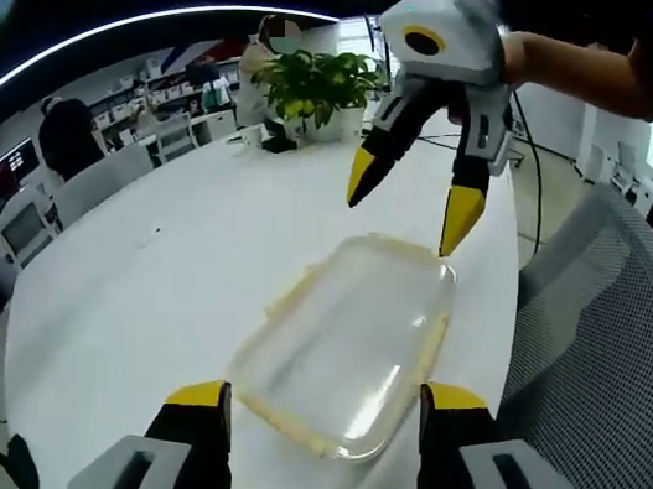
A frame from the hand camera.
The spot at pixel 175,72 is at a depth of 3992 millimetres.
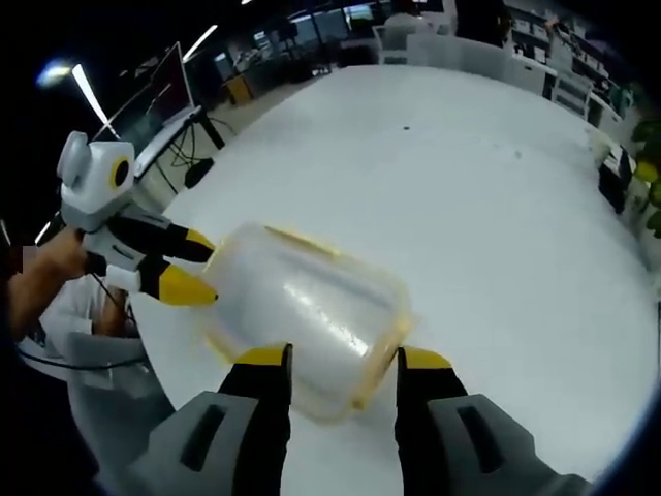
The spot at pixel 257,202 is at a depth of 326 millimetres.
